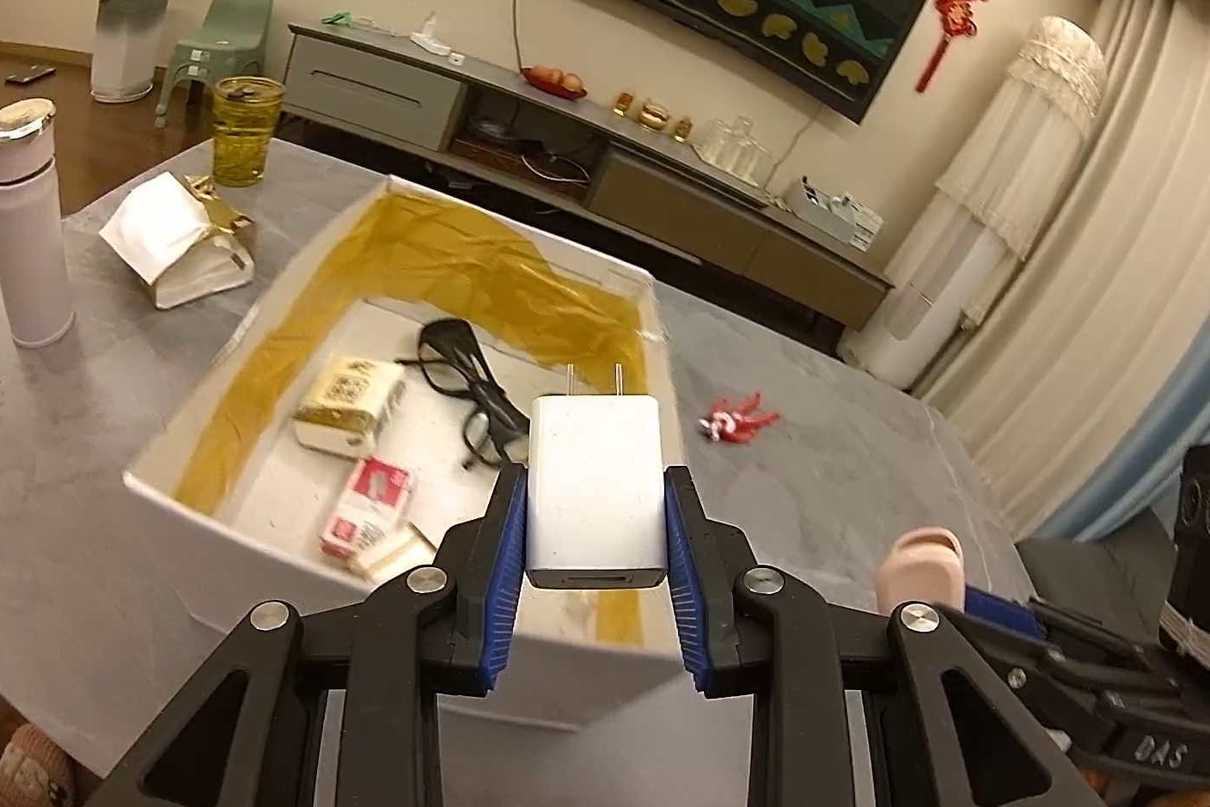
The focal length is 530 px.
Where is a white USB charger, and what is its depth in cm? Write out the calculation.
Position in the image: (596, 492)
Edge pixels: (527, 492), (663, 492)
Size in the image = 663 - 527 = 136 px
Physical size ≈ 2.9 cm
Depth = focal length × physical size / size in the image = 530 × 2.9 / 136 = 11.3 cm
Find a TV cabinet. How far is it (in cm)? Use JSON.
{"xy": [595, 165], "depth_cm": 165.5}
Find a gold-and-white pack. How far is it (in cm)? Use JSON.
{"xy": [350, 406], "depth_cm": 30.1}
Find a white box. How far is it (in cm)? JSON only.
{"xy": [191, 517], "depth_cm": 12.4}
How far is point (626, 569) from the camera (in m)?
0.10
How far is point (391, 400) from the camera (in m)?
0.33
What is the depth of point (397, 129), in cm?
148.6
